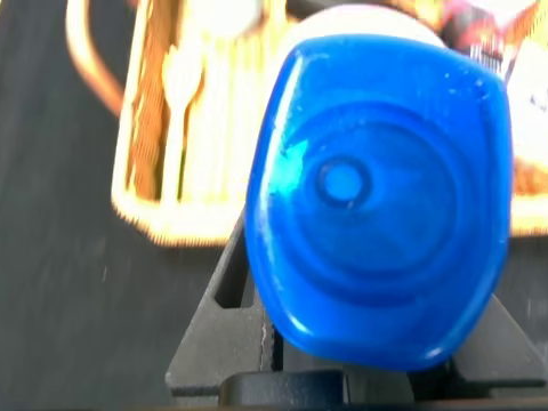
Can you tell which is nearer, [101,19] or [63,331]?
[63,331]

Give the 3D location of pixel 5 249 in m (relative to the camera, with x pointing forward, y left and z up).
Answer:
(0.332, 0.231, -0.038)

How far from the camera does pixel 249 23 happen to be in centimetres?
38.3

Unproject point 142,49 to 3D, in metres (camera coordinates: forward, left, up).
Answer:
(0.317, 0.110, 0.131)

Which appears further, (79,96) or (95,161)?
(79,96)

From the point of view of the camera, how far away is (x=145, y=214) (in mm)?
270

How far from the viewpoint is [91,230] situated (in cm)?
33.6

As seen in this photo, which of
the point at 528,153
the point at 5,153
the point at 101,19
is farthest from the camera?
the point at 101,19

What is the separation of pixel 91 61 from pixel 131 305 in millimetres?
190

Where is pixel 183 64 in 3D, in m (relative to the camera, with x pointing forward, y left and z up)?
(0.370, 0.089, 0.139)

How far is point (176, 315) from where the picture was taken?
1.015ft

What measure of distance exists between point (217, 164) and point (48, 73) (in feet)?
0.686

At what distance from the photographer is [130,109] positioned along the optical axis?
0.968ft

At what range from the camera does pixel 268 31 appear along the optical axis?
0.397 metres

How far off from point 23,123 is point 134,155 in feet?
0.539

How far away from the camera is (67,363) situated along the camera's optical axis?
0.299 meters

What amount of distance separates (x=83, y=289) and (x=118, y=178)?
11.0 cm

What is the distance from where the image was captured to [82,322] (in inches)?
12.18

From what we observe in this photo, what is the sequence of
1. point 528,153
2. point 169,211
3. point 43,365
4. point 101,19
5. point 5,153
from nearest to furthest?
point 169,211 < point 43,365 < point 528,153 < point 5,153 < point 101,19

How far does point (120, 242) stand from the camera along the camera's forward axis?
332 mm

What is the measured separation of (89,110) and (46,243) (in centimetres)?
13.7

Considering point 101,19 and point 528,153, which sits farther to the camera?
point 101,19

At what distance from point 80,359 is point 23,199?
0.155 m
